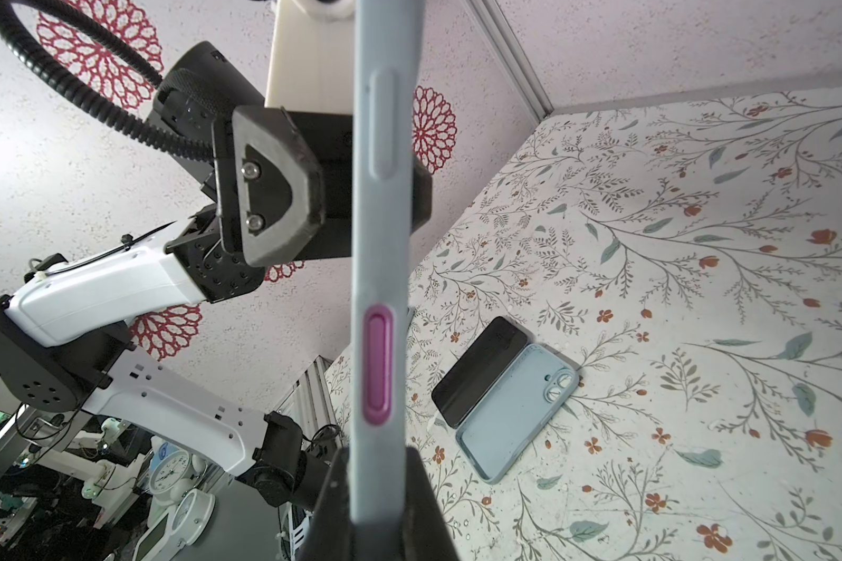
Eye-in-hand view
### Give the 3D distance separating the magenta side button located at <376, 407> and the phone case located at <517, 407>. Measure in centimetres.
Roughly 39.9 cm

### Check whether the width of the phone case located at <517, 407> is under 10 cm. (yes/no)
Yes

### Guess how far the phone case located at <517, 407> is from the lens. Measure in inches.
Roughly 16.0 in

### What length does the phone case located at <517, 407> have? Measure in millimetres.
Roughly 151 mm

